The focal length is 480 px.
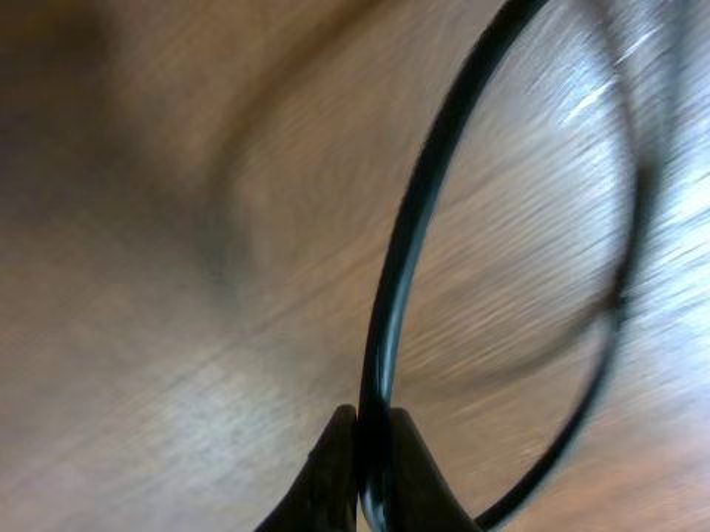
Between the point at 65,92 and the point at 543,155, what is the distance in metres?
0.11

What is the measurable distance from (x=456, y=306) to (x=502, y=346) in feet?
0.08

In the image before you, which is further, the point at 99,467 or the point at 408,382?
the point at 99,467

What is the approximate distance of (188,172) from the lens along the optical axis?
118mm

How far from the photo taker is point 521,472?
0.19 m

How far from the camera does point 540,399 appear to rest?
0.17 metres

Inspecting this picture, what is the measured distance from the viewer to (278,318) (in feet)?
0.47

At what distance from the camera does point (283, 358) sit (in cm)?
15.3

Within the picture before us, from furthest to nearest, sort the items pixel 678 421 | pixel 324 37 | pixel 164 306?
pixel 678 421, pixel 164 306, pixel 324 37

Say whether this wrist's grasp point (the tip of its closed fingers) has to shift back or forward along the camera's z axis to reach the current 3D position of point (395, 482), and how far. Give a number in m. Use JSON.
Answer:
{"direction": "back", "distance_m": 0.030}

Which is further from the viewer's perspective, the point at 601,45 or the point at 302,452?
the point at 302,452

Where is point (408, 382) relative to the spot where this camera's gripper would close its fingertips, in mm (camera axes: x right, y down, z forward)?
(14, 4, 64)

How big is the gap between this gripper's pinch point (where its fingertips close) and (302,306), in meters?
0.06

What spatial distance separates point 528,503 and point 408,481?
17.1cm

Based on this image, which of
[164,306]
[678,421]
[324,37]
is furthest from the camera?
[678,421]

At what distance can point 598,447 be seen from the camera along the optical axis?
18.2 cm

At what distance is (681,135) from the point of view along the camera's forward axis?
0.377 feet

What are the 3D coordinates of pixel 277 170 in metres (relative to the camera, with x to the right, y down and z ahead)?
(-0.019, -0.023, 0.118)

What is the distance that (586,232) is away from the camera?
0.13 m

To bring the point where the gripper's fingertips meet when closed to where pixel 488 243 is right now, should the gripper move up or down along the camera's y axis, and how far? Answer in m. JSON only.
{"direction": "up", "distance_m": 0.041}

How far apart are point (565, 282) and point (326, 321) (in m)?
0.07

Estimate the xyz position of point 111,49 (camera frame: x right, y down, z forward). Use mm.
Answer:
(-51, -46, 103)

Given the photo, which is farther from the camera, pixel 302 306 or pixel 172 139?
pixel 302 306

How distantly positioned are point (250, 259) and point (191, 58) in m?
0.05

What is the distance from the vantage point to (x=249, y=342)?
148mm

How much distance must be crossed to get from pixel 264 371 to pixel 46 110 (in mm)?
92

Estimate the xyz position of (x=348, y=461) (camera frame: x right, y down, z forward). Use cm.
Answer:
(-0.1, 2.9, 7.1)
